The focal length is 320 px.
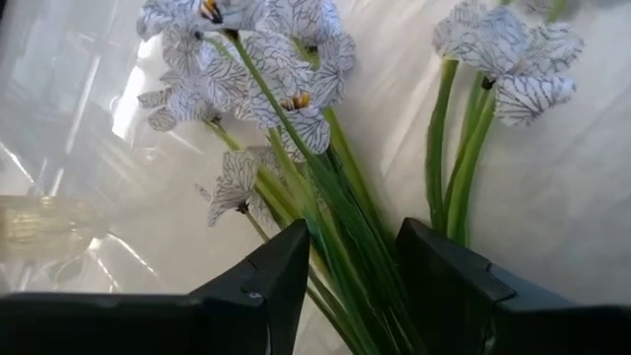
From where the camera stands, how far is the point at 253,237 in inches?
5.39

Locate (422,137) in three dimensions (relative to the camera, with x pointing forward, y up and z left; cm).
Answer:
(10.9, 1.5, -3.6)

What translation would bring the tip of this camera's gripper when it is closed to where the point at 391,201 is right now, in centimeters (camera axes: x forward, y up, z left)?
(0.3, 1.2, -1.6)

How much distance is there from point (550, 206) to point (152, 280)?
0.18 m

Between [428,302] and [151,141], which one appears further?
[151,141]

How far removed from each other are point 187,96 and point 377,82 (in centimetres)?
7.5

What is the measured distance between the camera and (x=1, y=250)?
0.776 feet

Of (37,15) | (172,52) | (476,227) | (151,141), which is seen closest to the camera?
(476,227)

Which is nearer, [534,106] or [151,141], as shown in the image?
[534,106]

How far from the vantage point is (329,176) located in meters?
0.11

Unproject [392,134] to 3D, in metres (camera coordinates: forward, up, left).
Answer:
(0.114, 0.017, -0.027)

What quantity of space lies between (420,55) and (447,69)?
0.044 feet

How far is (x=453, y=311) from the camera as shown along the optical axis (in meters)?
0.07

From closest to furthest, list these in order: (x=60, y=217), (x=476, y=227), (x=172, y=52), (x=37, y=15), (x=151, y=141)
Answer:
1. (x=476, y=227)
2. (x=172, y=52)
3. (x=151, y=141)
4. (x=60, y=217)
5. (x=37, y=15)

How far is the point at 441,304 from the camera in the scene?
0.07 m

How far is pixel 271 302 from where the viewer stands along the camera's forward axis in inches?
2.54

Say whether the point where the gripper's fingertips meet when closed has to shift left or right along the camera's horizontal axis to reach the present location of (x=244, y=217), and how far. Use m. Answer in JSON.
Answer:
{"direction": "left", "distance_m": 0.043}

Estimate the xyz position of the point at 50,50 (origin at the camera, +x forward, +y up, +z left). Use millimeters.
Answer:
(230, 95, 195)

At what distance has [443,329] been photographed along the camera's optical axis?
7.2 centimetres

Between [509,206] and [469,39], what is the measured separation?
5.1 centimetres

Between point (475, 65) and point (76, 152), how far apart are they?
9.13 inches

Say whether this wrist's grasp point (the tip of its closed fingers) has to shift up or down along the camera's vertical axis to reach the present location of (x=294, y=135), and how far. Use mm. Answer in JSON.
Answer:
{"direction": "up", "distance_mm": 34}

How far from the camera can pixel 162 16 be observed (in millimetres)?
122

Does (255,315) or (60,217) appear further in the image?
(60,217)

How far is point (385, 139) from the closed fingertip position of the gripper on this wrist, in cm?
3.7

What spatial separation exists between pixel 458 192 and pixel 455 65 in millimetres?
41

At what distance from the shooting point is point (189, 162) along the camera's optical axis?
0.16m
